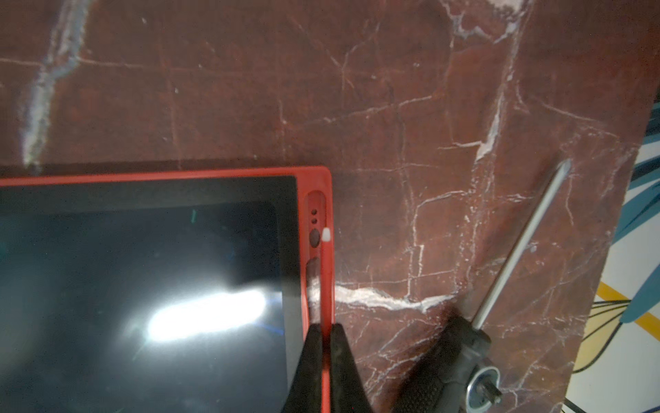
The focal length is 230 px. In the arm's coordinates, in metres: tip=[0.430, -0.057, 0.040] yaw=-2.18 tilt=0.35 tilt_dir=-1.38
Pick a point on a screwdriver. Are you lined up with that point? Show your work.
Screwdriver: pixel (521, 247)
Going straight down, the gripper lands at: (315, 302)
Error right in the image ≈ 0.114 m
Error up in the image ≈ 0.021 m
Image right, in the arm's axes = (cos(yaw), sin(yaw)) = (cos(-2.18), sin(-2.18)) = (-0.572, -0.820)
Image up, in the arm's axes = (-sin(yaw), cos(yaw)) = (0.820, -0.572)
Move = error right · image right + error up · image up = 0.114 · (-0.572, -0.820) + 0.021 · (0.820, -0.572) = (-0.048, -0.105) m
Target = tip + move = (0.430, -0.057) + (-0.048, -0.105) = (0.382, -0.162) m
Distance to move = √((-0.048)² + (-0.105)²) = 0.115 m
Lined up (within 0.02 m)? 0.115 ≥ 0.02, so no
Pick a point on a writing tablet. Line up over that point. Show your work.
Writing tablet: pixel (178, 250)
Going straight down, the gripper lands at: (315, 302)
Error right in the image ≈ -0.058 m
Error up in the image ≈ 0.032 m
Image right, in the arm's axes = (cos(yaw), sin(yaw)) = (cos(-2.18), sin(-2.18)) = (-0.572, -0.820)
Image up, in the arm's axes = (-sin(yaw), cos(yaw)) = (0.820, -0.572)
Move = error right · image right + error up · image up = -0.058 · (-0.572, -0.820) + 0.032 · (0.820, -0.572) = (0.059, 0.029) m
Target = tip + move = (0.430, -0.057) + (0.059, 0.029) = (0.489, -0.028) m
Distance to move = √(0.059² + 0.029²) = 0.066 m
Lined up before moving (within 0.02 m)? 0.066 ≥ 0.02, so no
